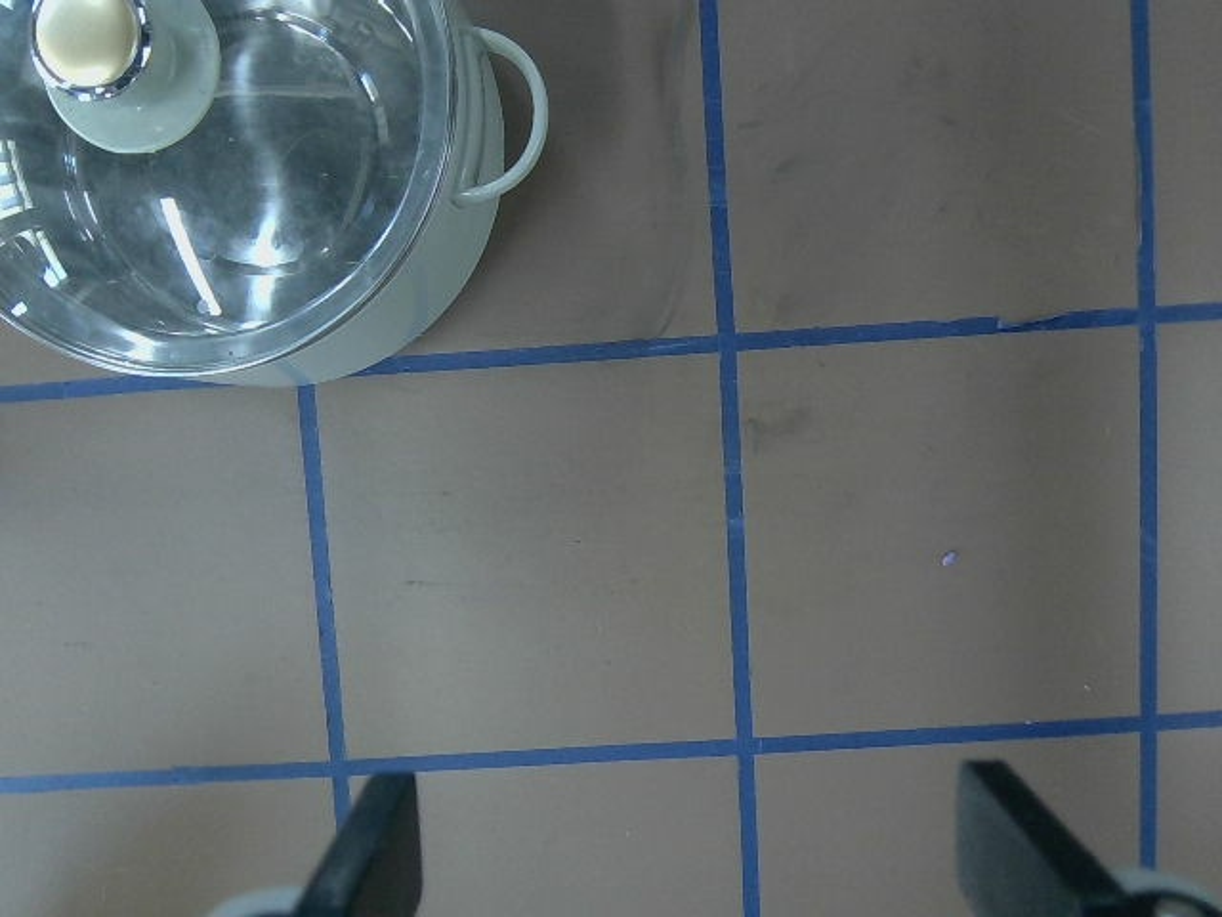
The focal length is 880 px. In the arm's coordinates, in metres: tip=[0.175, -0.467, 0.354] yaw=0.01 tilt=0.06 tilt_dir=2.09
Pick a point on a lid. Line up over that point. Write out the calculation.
Lid: pixel (201, 256)
Where the gripper would land: (657, 534)
Offset right in the picture ~ -0.219 m
Offset up in the picture ~ 0.149 m
Picture right, in the arm's axes = (cos(yaw), sin(yaw)) = (cos(0.01), sin(0.01)) = (1.000, 0.010)
Picture up, in the arm's axes = (-sin(yaw), cos(yaw)) = (-0.010, 1.000)
Move = offset right * picture right + offset up * picture up = -0.219 * (1.000, 0.010) + 0.149 * (-0.010, 1.000) = (-0.220, 0.147) m
New position = tip + move = (0.175, -0.467) + (-0.220, 0.147) = (-0.045, -0.320) m
Distance to move = sqrt((-0.220)**2 + 0.147**2) = 0.265 m
Lined up already (within 0.02 m)? 0.265 >= 0.02, so no
